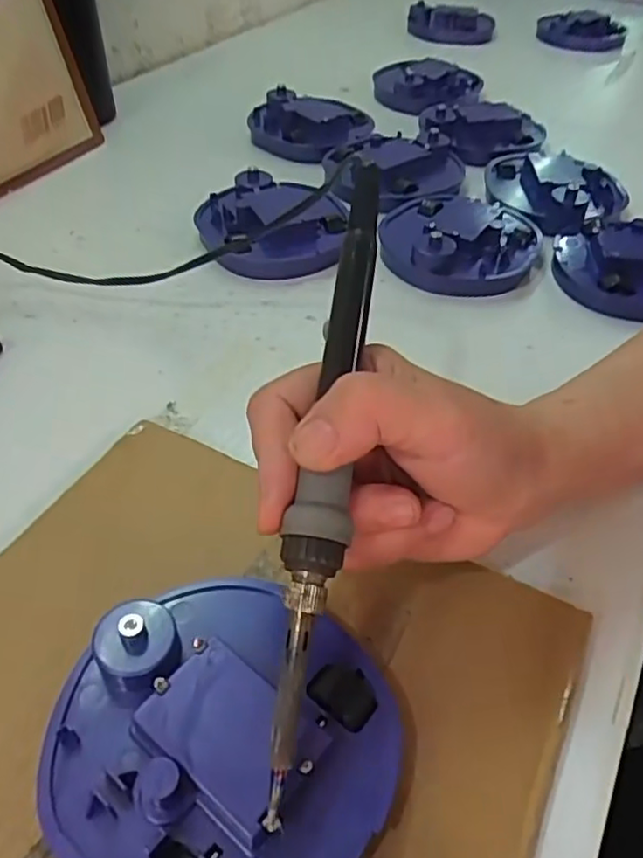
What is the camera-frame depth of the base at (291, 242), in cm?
46.2
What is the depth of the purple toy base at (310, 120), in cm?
58.3
